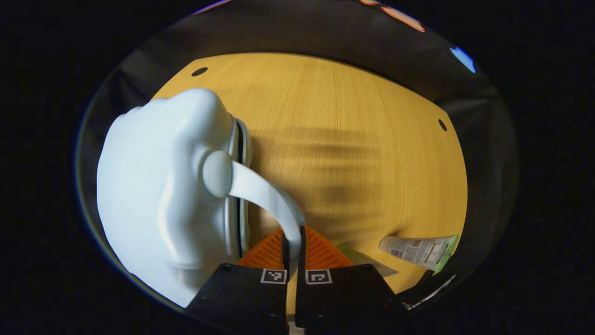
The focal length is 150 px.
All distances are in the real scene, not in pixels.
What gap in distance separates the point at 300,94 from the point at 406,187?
28.8 centimetres

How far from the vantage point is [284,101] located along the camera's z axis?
0.822 ft

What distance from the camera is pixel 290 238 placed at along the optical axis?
112 mm

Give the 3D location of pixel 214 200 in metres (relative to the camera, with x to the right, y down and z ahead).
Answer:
(-0.064, 0.027, 0.100)

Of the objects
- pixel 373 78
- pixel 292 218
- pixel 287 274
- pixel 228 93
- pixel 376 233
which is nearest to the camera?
pixel 287 274

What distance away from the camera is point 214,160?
0.093 meters

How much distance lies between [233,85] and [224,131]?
242 mm

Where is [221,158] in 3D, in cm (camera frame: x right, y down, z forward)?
(-5.5, -0.9, 9.6)

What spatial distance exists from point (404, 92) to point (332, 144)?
1.197 ft

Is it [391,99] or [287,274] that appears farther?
[391,99]

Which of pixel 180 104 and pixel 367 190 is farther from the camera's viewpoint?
pixel 367 190

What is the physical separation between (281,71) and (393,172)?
34.4 centimetres

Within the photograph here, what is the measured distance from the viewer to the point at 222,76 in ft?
0.882

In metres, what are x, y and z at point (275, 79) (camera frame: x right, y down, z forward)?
(-0.049, -0.226, 0.268)

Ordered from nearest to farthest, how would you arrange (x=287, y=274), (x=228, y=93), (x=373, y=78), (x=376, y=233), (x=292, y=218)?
(x=287, y=274), (x=292, y=218), (x=376, y=233), (x=228, y=93), (x=373, y=78)

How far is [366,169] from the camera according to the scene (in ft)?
0.745

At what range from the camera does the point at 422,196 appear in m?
0.225

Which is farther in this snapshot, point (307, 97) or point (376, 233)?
point (307, 97)

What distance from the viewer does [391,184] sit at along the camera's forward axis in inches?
8.83

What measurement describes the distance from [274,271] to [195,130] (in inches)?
4.45

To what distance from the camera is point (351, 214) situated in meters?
0.207

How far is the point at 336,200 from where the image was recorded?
0.211 meters

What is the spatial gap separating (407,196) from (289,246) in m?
0.243
